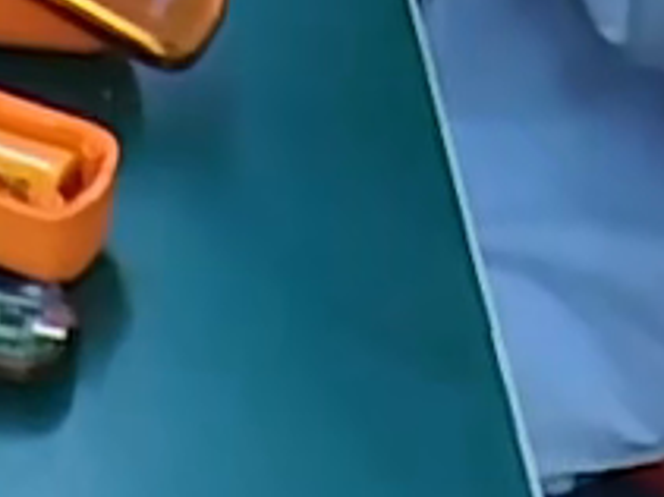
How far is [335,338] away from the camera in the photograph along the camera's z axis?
1.264 ft

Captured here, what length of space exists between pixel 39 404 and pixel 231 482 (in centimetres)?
4.3

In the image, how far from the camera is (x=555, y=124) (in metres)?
0.74

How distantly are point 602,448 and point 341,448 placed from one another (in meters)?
0.38

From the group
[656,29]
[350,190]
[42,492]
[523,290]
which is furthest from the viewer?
[523,290]

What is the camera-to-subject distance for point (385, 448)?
35.9 cm

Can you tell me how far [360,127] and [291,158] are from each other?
1.9 centimetres

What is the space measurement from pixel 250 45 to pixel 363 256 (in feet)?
0.25

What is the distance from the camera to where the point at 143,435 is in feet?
1.18

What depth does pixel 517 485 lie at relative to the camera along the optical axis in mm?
351

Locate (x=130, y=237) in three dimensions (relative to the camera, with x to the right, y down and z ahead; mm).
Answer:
(-44, -2, 403)

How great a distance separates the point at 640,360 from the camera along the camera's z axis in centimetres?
71.1

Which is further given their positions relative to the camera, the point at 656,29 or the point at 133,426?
the point at 656,29

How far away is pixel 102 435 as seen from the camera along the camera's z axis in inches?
14.14

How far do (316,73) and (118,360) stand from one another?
0.11 m

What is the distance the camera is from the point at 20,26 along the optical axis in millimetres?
426

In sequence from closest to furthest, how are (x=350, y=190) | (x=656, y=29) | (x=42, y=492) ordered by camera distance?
(x=42, y=492)
(x=350, y=190)
(x=656, y=29)

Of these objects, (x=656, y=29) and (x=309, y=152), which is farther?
(x=656, y=29)

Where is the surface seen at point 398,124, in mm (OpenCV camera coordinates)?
(15, -29, 437)

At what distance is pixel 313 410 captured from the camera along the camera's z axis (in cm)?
36.8

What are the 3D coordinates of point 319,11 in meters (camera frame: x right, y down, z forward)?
(-0.003, -0.060, 0.466)

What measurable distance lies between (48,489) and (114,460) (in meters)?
0.01
